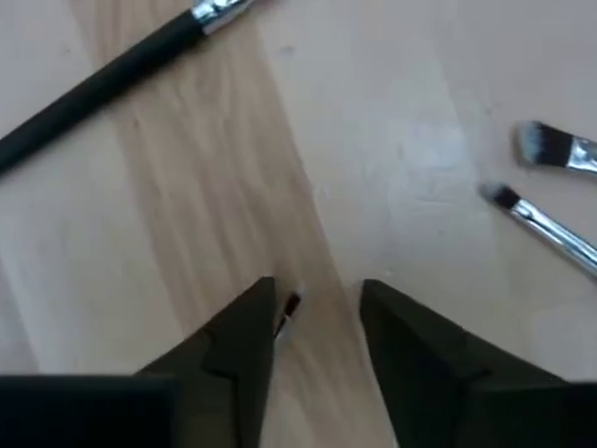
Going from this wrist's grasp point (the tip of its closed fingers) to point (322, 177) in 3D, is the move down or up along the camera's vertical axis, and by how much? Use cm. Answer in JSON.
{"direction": "up", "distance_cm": 3.0}

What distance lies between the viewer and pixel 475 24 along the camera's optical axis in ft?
0.316

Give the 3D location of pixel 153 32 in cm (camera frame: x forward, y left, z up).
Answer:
(9.6, 3.5, 4.6)

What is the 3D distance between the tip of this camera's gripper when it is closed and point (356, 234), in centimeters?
2.0

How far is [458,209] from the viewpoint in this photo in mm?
100

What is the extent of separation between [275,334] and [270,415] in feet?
0.071

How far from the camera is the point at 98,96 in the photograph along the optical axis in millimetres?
97

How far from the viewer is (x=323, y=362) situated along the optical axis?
0.102m

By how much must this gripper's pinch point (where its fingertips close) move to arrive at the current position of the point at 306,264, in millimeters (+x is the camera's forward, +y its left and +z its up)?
(-9, 4, 9)

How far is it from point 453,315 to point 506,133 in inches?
1.80

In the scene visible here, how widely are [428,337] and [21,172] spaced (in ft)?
0.335

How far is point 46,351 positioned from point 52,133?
0.184 ft

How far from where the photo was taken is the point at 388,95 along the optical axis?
0.098m

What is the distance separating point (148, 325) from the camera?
102 mm

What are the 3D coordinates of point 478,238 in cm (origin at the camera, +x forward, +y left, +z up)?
(10.0, -4.4, -0.3)

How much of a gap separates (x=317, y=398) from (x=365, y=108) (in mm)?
73

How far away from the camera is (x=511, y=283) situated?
10.1 cm

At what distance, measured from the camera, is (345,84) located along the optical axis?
0.097 m

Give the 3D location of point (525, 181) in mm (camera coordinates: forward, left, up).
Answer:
(99, -54, 10)

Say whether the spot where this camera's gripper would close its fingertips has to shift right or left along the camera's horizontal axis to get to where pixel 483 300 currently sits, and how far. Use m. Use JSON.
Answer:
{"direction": "right", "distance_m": 0.039}

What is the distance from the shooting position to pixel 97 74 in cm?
9.6

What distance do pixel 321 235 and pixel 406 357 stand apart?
0.035 meters
